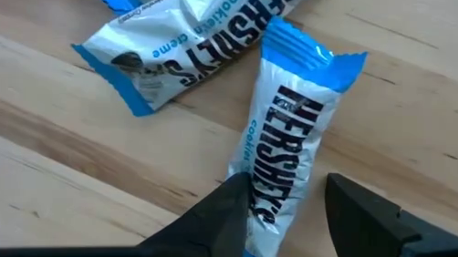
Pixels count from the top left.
the blue-and-white candy bar @ (282, 148) separation from fingertips - 2.6 cm
